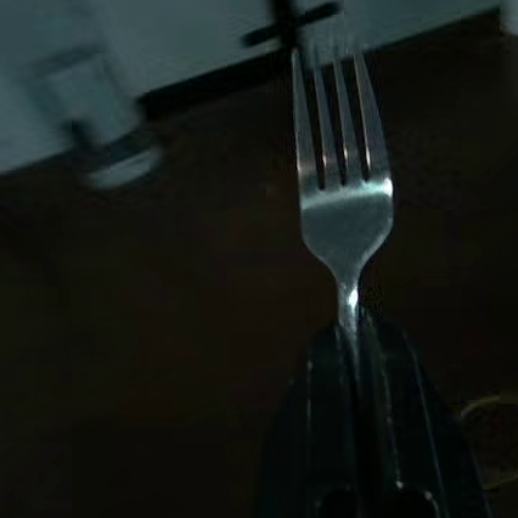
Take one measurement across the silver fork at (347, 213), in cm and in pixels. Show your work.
Physical size ~ 2.1 cm
Edges: (300, 217), (391, 211)
Size in pixels = sqrt((391 - 300)**2 + (217 - 211)**2) = 91 px
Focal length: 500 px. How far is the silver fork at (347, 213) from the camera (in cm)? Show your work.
Depth = focal length * physical size / size in pixels = 500 * 2.1 / 91 = 11.5 cm
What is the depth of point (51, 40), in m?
0.40
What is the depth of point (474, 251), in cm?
30.3
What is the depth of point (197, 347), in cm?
29.0
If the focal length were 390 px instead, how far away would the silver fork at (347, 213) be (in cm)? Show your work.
Depth = focal length * physical size / size in pixels = 390 * 2.1 / 91 = 9.0 cm
